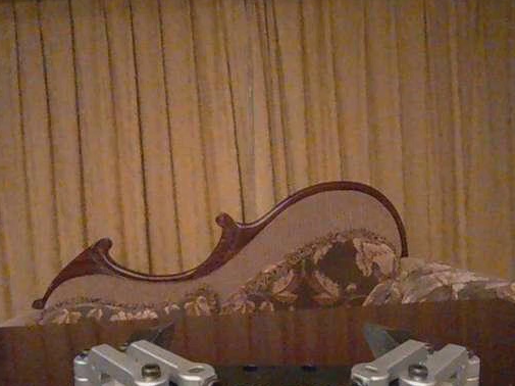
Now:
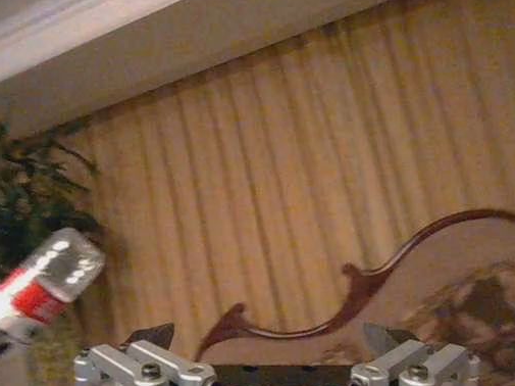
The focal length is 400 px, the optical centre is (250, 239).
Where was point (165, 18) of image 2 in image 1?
out of view
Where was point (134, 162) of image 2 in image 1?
[4, 65]
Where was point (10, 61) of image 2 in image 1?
out of view
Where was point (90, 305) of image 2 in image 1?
out of view
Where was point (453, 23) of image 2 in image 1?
[361, 5]
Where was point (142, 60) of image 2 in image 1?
out of view
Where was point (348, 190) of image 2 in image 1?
[238, 144]
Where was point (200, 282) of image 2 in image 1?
[68, 214]
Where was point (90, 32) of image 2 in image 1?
out of view
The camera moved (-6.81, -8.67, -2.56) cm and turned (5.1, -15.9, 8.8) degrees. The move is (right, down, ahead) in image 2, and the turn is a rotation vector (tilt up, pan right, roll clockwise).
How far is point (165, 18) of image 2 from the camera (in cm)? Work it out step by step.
Match in image 1: out of view, so can't triangulate
Depth by eye ≈ 184.1 cm
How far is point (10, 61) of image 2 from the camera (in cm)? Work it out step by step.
Match in image 1: out of view, so can't triangulate
Depth by eye ≈ 199.2 cm
